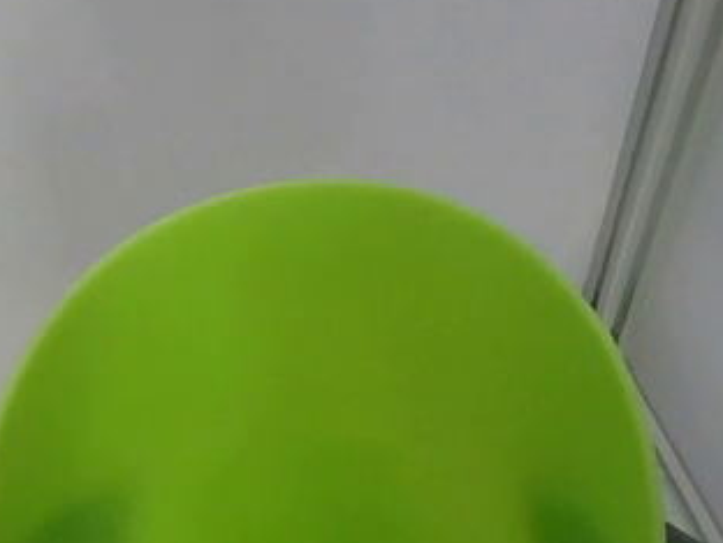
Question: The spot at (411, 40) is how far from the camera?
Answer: 17 inches

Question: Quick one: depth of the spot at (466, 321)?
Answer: 5 inches

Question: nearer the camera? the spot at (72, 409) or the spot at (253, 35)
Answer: The spot at (72, 409)

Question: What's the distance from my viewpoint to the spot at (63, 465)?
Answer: 4 inches

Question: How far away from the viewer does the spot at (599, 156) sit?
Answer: 21 inches

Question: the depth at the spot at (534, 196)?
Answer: 22 inches

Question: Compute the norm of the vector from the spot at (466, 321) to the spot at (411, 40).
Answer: 13 inches

